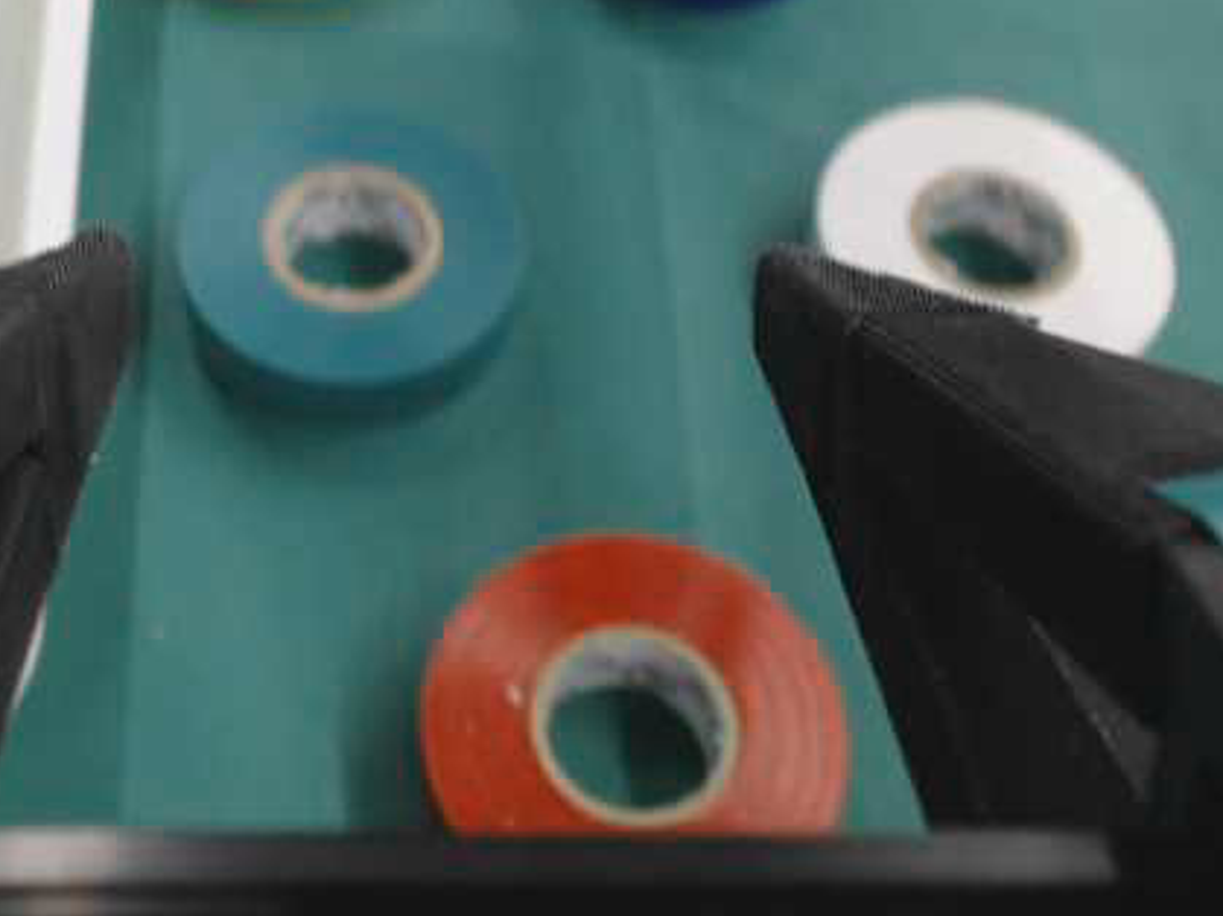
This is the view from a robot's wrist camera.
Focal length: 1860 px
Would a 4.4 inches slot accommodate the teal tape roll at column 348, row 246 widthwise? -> yes
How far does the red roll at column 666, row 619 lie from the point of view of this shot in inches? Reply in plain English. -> Its depth is about 13.3 inches.
